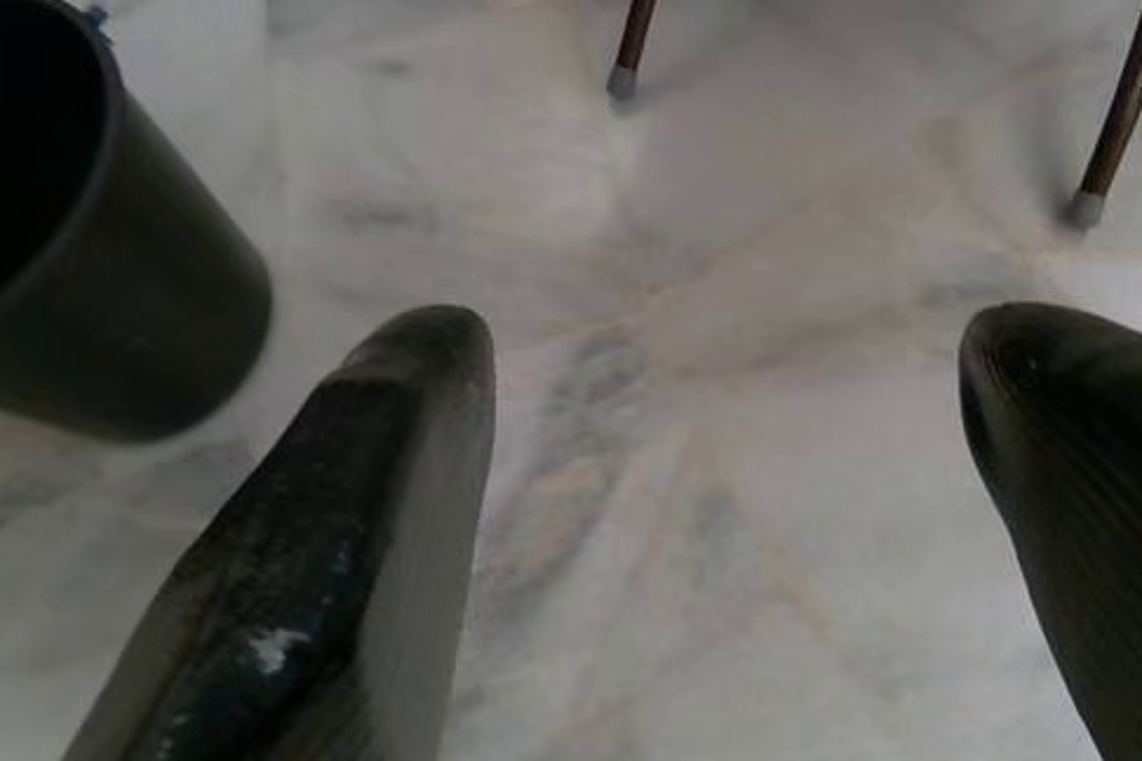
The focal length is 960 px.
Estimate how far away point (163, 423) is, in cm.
82.2
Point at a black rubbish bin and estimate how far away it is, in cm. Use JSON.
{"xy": [85, 221], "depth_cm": 66.3}
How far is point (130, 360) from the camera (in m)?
0.754
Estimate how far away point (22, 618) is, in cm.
82.6
